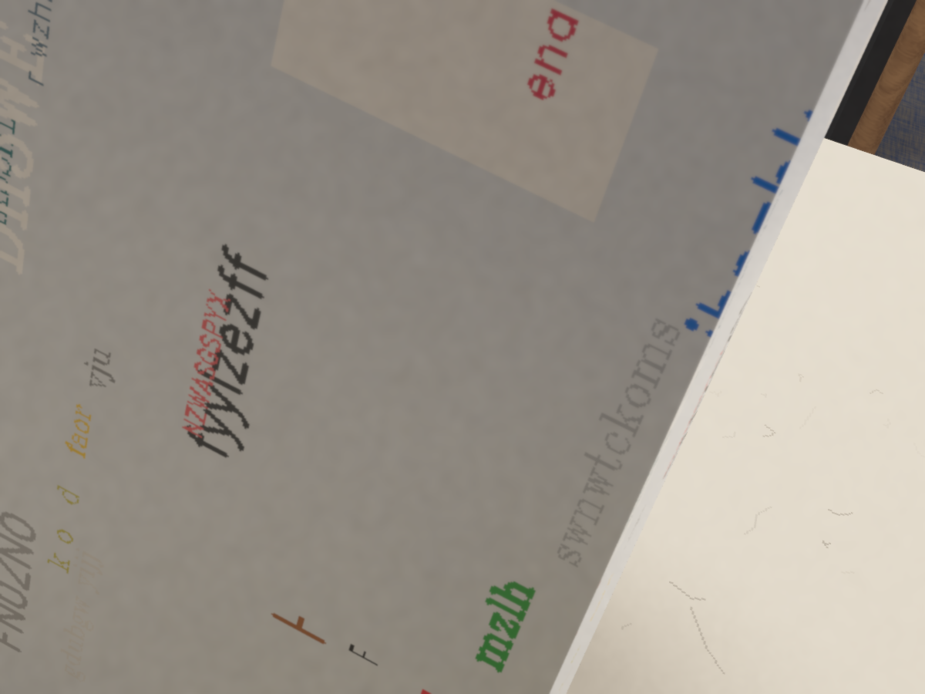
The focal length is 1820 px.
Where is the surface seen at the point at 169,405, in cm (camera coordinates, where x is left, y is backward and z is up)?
(4.9, -30.3, -1.0)

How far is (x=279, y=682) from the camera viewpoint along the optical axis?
33.3cm

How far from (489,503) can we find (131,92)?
0.08 m

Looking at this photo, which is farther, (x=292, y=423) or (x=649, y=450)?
(x=292, y=423)

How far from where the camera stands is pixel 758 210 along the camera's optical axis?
23.4cm

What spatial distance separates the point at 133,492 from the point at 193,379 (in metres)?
0.03

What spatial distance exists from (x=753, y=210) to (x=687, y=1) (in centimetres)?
2.9

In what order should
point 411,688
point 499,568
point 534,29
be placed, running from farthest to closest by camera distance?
point 411,688, point 499,568, point 534,29

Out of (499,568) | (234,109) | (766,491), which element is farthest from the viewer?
(766,491)

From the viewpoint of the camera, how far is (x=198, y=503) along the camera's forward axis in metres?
0.31

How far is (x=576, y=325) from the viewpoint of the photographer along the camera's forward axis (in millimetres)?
257

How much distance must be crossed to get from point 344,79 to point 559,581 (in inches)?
3.47

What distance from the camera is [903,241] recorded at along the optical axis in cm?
60.5

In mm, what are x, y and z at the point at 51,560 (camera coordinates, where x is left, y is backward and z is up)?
(77, -342, -40)

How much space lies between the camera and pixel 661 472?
0.31 metres

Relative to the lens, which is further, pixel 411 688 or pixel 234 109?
pixel 411 688

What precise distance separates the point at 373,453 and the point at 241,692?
7.4cm

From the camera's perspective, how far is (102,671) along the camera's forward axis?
355 millimetres

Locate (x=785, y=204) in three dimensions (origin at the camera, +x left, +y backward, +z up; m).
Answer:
(-0.048, -0.270, 0.021)

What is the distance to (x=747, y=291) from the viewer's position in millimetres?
287

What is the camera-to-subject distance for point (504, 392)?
27.0 centimetres

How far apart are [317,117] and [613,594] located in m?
0.23

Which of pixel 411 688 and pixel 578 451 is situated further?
pixel 411 688
